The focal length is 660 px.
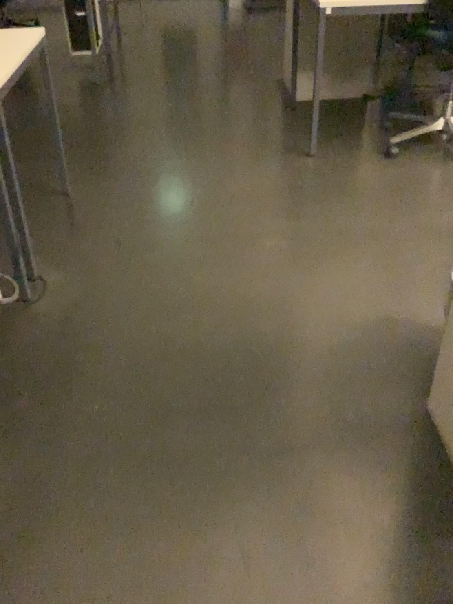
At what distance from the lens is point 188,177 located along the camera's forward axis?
327cm

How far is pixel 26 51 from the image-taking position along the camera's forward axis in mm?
2497

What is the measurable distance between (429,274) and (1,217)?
1596mm

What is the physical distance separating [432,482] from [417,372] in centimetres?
45

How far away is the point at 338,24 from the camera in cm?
394

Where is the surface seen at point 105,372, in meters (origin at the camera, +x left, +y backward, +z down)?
(0.38, -2.04, 0.22)

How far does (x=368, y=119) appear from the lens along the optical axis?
388 centimetres

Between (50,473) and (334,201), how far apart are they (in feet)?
6.12

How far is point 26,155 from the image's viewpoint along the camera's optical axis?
11.7ft

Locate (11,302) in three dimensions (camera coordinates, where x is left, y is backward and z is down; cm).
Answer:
(76, -230, 0)

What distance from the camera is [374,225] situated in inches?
111

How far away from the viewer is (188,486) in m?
1.67

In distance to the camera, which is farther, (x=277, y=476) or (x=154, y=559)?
(x=277, y=476)

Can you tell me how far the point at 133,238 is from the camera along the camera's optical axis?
2.77 meters

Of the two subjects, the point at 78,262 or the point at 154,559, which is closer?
the point at 154,559

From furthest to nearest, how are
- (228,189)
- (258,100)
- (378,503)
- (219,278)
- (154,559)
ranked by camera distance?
(258,100) → (228,189) → (219,278) → (378,503) → (154,559)

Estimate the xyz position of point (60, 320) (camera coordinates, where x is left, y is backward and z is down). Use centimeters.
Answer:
(58, -228, 7)

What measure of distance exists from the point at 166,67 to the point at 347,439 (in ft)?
12.5

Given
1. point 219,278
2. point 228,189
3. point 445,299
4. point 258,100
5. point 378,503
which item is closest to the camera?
point 378,503

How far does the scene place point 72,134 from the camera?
12.4 ft

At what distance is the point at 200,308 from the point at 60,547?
1035 millimetres

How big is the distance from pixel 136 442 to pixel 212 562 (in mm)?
436

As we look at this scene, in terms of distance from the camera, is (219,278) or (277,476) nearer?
(277,476)
